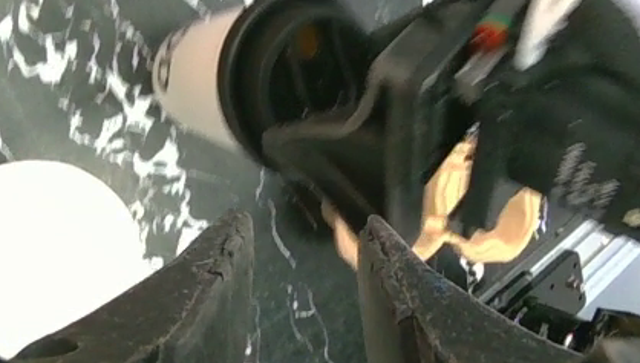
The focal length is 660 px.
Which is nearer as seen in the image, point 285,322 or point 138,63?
point 138,63

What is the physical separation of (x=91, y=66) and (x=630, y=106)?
0.272 metres

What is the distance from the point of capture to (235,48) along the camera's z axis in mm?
286

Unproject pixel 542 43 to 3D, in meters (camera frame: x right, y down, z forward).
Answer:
(0.064, -0.040, 0.189)

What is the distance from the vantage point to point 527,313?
62.0cm

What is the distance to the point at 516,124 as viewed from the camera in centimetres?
20.2

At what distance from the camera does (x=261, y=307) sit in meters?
0.449

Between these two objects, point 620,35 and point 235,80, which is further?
point 235,80

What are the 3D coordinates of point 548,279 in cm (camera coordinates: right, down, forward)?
(22.2, 9.4, 65.1)

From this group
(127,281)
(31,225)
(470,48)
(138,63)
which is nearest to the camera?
(470,48)

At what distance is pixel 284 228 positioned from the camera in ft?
1.480

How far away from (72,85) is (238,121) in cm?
11.8

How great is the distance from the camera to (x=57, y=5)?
337 mm

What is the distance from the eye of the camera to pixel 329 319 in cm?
48.9

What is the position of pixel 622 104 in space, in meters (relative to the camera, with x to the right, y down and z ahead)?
(0.087, -0.022, 0.191)

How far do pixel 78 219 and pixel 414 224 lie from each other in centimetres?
12.7

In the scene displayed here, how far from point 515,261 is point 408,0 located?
0.271 meters

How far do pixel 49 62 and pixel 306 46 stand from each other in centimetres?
14.3

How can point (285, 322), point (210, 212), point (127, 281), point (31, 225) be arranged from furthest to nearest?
point (285, 322) → point (210, 212) → point (127, 281) → point (31, 225)

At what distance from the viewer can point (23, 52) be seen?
332 mm

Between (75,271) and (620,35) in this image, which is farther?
(75,271)

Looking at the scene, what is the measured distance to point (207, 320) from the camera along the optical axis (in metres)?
0.089

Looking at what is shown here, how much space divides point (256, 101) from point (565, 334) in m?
0.431
